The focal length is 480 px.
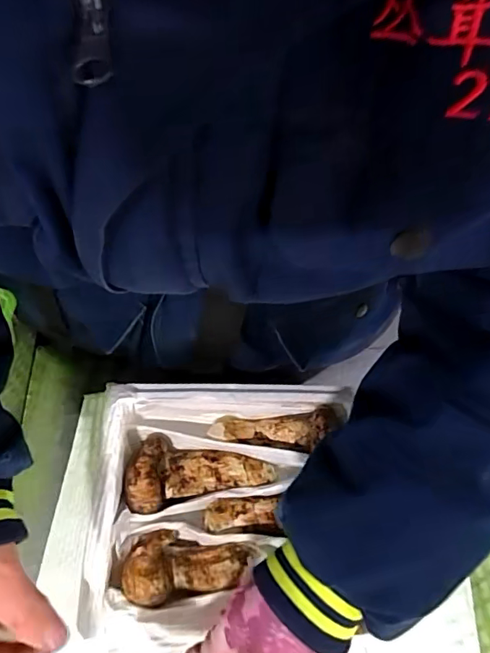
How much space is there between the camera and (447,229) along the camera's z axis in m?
0.182

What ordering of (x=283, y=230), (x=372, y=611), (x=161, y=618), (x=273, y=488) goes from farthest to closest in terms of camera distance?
(x=273, y=488)
(x=161, y=618)
(x=372, y=611)
(x=283, y=230)

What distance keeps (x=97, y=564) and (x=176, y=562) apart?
59 millimetres

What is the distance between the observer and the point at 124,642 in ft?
1.236

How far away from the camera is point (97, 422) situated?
0.509m

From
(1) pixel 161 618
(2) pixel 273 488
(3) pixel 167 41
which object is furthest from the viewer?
(2) pixel 273 488

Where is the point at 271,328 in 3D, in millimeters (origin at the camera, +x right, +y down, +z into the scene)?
(22, 1, 386)

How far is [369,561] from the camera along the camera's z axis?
0.823ft

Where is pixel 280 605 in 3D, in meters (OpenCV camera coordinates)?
(0.020, 0.158, 0.274)

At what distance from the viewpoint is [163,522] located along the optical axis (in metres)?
0.388

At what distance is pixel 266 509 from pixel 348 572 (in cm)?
14.7

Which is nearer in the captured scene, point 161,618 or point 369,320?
point 161,618

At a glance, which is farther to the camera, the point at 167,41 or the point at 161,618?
the point at 161,618

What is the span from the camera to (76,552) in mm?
463

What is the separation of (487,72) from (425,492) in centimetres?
19.8

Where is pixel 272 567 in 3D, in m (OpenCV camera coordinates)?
(0.016, 0.144, 0.287)

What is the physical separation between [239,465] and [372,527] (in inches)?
6.67

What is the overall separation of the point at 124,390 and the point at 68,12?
1.077 ft

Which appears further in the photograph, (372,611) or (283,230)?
(372,611)

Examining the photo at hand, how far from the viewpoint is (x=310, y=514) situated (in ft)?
0.911

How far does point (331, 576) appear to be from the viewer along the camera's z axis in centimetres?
25.9

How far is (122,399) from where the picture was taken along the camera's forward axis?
41.2 centimetres
